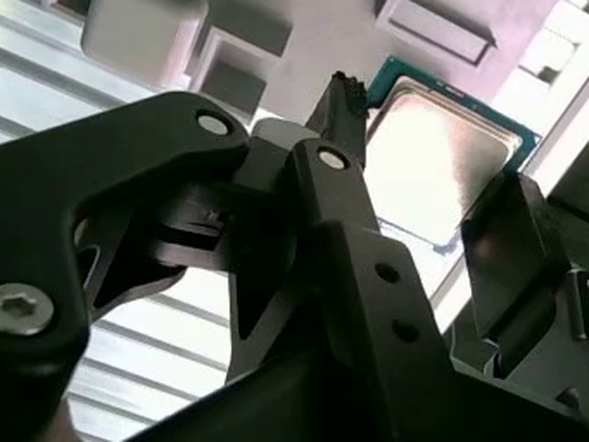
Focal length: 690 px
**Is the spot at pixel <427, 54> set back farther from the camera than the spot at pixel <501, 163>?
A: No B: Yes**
B

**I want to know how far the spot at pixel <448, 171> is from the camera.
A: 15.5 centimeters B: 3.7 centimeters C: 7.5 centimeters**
A

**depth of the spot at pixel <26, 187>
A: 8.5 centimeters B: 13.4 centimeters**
A

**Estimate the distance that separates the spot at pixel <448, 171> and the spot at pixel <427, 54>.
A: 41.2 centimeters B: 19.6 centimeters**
B

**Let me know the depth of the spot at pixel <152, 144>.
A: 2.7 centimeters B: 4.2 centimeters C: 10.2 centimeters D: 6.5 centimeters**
C

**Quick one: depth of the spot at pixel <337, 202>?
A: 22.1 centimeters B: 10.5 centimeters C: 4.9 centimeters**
B

